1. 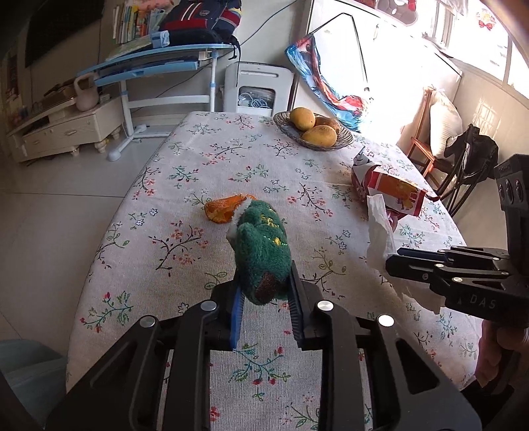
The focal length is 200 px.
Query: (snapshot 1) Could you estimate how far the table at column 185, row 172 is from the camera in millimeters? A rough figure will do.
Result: 230
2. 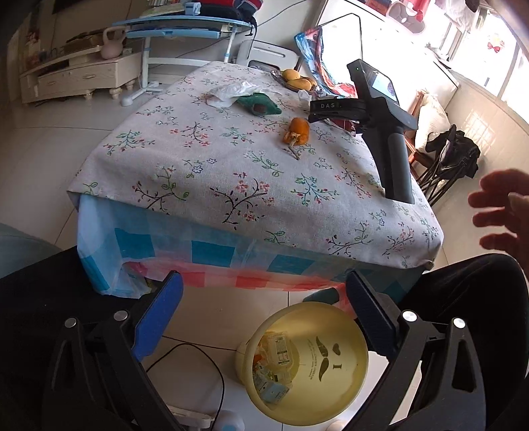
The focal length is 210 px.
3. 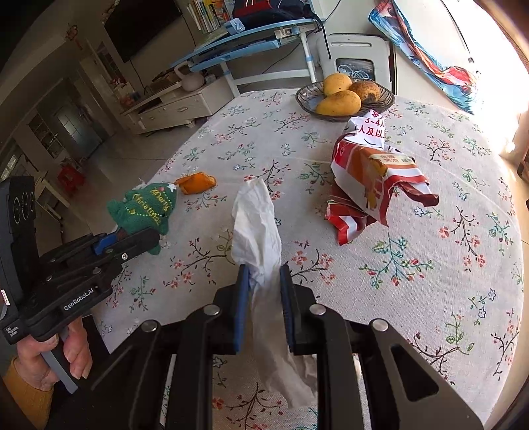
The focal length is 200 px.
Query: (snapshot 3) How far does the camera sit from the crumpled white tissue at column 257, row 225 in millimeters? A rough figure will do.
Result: 117
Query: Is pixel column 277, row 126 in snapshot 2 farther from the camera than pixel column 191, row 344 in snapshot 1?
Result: Yep
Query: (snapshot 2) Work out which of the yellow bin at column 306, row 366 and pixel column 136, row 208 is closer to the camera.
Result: pixel column 136, row 208
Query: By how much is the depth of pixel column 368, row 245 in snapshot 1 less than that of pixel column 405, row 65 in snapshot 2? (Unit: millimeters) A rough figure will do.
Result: 645
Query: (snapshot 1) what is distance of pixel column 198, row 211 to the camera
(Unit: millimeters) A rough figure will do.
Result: 192
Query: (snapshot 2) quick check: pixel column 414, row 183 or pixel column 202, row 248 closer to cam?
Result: pixel column 202, row 248
